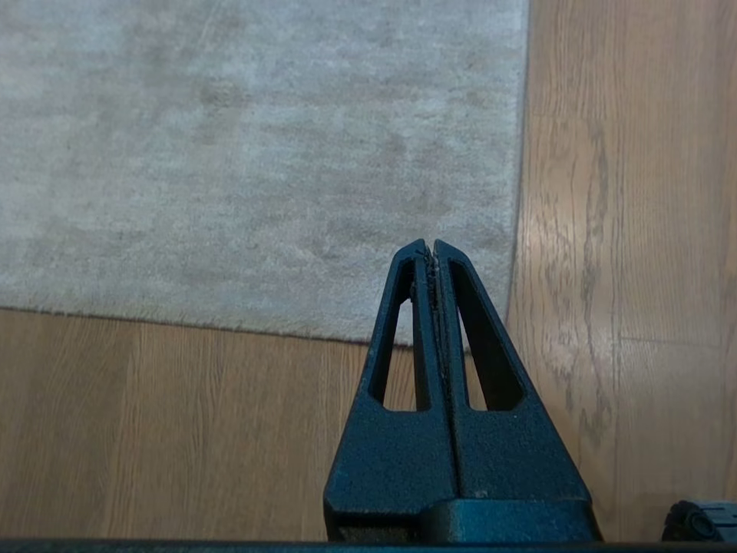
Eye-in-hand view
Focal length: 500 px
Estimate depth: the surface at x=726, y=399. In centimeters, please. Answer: around 60.2 centimeters
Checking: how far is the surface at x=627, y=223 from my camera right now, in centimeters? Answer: around 65.3 centimeters
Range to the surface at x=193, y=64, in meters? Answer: around 0.739 meters
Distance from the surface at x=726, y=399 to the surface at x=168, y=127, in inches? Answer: around 32.8 inches
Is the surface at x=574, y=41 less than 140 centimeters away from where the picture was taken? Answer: yes
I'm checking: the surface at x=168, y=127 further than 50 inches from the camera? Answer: no
